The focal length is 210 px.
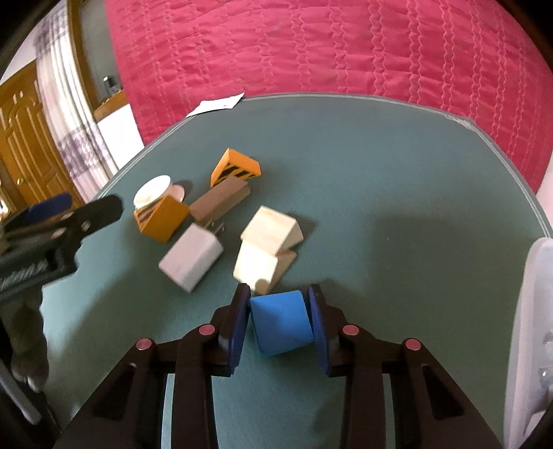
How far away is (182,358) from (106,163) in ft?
6.984

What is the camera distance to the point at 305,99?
0.404m

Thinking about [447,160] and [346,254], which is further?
[447,160]

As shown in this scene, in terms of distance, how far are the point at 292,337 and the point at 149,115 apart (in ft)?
3.041

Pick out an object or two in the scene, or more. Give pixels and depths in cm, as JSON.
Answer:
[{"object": "white charger plug", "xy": [192, 257], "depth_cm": 13.8}, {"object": "green tablecloth", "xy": [380, 180], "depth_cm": 19.3}, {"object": "blue cube", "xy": [282, 322], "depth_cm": 10.1}]

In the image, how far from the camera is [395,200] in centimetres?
17.2

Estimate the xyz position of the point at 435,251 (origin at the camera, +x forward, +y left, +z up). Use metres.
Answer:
(0.132, -0.123, -0.014)

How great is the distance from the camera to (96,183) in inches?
56.67

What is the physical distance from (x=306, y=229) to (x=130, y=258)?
0.170 meters

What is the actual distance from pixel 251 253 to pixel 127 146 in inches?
68.35

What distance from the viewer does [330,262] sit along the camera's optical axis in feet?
0.469

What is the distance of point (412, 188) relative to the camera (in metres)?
0.180

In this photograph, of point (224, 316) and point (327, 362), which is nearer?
point (327, 362)

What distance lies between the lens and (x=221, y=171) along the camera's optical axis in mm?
209

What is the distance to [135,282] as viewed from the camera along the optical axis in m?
0.154

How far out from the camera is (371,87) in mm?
414

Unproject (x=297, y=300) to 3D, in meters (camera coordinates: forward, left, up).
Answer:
(0.107, -0.011, -0.035)

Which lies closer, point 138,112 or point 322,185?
point 322,185
